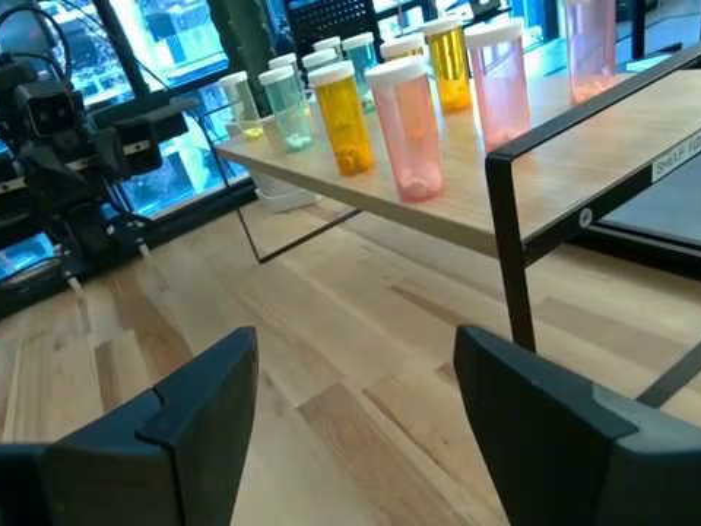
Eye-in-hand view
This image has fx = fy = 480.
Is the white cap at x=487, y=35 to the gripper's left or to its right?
right
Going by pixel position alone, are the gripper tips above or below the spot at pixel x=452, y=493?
above
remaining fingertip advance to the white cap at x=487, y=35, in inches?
5.5
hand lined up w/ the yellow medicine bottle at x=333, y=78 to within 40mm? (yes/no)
no
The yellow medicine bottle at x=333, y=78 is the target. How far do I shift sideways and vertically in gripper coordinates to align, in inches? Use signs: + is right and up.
(-0.1, 2.3)
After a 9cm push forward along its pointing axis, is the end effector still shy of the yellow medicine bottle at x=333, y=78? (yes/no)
yes
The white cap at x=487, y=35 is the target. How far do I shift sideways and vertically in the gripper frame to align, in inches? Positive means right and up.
(2.5, 3.0)
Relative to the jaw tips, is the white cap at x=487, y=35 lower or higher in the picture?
higher
